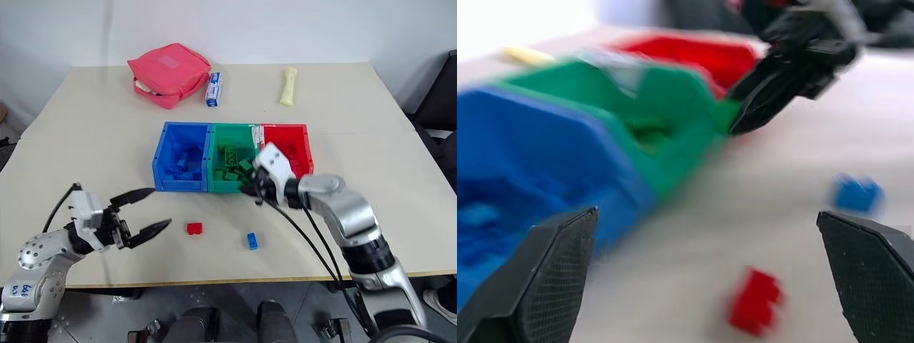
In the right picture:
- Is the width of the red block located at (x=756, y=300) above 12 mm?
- Yep
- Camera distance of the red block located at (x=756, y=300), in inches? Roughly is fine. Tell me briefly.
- Along the camera's viewing axis, the red block located at (x=756, y=300) is 7 in out.
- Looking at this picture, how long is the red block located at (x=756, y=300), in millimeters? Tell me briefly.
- Tip to tip, the red block located at (x=756, y=300) measures about 36 mm.
